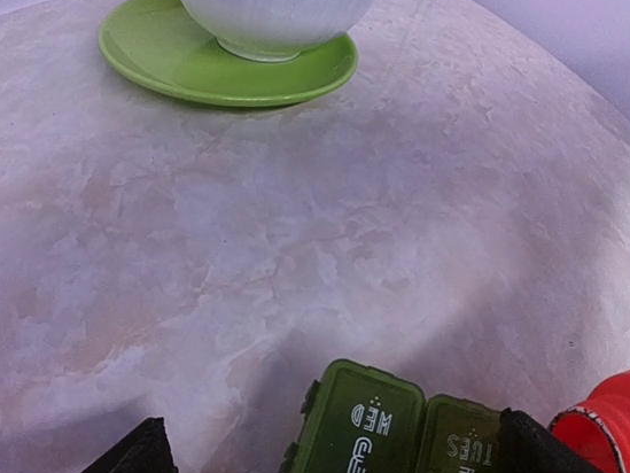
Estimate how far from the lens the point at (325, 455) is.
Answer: 86 mm.
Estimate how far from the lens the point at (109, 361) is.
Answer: 108 mm.
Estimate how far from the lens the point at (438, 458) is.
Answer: 90 mm.
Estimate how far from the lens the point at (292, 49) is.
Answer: 204 mm.
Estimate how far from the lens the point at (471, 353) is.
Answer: 141 mm.
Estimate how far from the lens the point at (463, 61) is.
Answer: 314 mm.
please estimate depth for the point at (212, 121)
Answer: 182 mm.
